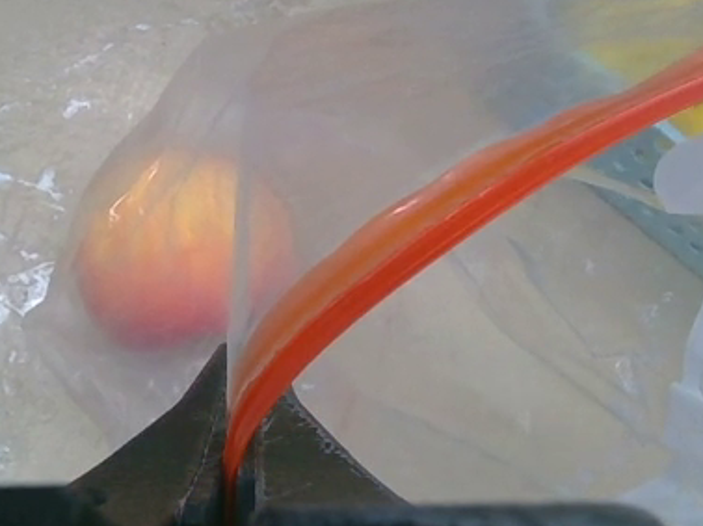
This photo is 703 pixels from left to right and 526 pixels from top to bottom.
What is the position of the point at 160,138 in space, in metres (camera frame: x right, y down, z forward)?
(-0.089, -0.058, 0.329)

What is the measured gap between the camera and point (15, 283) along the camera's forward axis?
305 millimetres

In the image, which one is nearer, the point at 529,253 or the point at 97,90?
the point at 97,90

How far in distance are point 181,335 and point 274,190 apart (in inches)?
3.21

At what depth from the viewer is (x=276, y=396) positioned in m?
0.110

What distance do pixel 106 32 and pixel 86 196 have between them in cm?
8.1

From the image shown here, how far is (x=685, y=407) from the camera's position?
37.5cm

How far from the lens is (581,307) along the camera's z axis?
375mm

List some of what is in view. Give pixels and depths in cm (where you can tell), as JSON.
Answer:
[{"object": "peach-coloured fruit", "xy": [172, 248], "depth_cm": 31.5}, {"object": "zipper", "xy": [426, 220]}]

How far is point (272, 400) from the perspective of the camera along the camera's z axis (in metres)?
0.109

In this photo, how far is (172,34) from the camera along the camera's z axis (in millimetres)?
339

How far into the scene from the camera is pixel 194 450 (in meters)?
0.089

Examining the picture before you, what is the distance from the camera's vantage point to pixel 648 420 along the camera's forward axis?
372 millimetres

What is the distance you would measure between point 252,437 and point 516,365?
28.5cm

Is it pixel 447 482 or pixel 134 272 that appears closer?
pixel 134 272

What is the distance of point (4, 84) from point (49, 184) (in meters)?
0.052

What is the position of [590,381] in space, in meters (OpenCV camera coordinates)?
(0.117, 0.058, 0.370)

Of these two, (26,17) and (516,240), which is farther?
(516,240)
